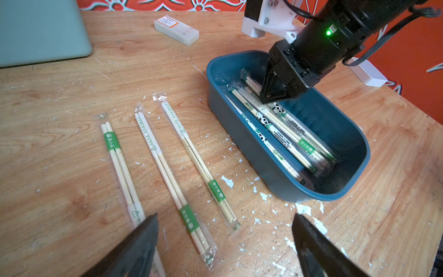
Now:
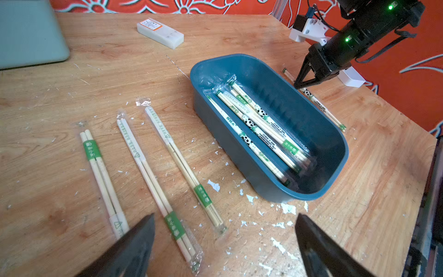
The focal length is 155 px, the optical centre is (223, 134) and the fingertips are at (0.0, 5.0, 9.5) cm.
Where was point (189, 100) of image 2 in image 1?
[203, 96]
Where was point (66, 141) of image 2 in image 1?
[88, 132]
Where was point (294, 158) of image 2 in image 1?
[310, 158]
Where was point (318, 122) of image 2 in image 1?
[336, 121]
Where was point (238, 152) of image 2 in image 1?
[253, 149]
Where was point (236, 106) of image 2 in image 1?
[250, 103]
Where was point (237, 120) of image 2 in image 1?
[251, 117]
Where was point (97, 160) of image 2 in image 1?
[116, 151]
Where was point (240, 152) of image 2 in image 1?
[255, 148]
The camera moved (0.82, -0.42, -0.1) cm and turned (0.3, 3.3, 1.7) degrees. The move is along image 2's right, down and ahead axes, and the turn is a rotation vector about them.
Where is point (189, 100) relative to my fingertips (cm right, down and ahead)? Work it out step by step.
In image 1: (203, 96)
Lens distortion: small
Without the rotation = (203, 96) rotated by (-0.3, -3.3, -1.7) degrees = (193, 97)
Shift in x = 193 − 189 = 4 px, too small to triangulate
Depth ≈ 29.1 cm
Right of the camera ≈ -6.5 cm
Down from the camera ≈ -5.9 cm
From the fingertips = (right, down, depth) − fingertips = (-6.5, -5.9, 29.1) − (0.0, 5.0, 9.5) = (-6.5, -10.9, 19.6) cm
If I closed now, would that point be between the fingertips? no
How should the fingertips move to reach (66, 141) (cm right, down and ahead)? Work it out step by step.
In image 1: (88, 132)
Lens distortion: small
Without the rotation = (88, 132) rotated by (-0.3, -3.3, -1.7) degrees = (71, 137)
Shift in x = 71 − 66 = 5 px, too small to triangulate
Depth ≈ 19.7 cm
Right of the camera = (x − centre x) × depth ÷ focal length = (66 − 223) × 19.7 ÷ 155 = -20.0 cm
Down from the camera = (y − centre y) × depth ÷ focal length = (141 − 134) × 19.7 ÷ 155 = 0.9 cm
From the fingertips = (right, down, depth) − fingertips = (-20.0, 0.9, 19.7) − (0.0, 5.0, 9.5) = (-20.0, -4.1, 10.2) cm
If I closed now, would that point be between the fingertips? no
